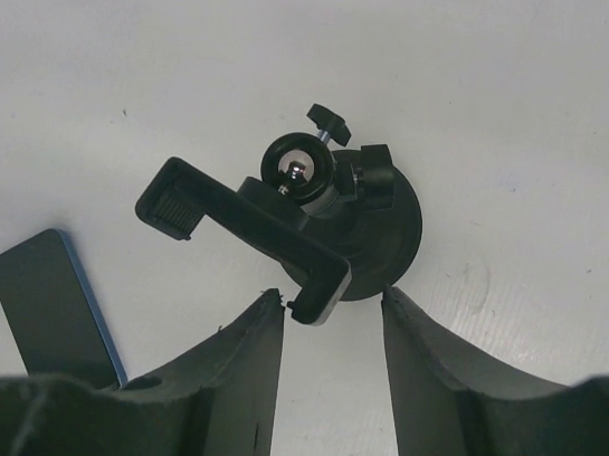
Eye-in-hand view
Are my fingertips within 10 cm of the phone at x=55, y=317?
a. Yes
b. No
b. No
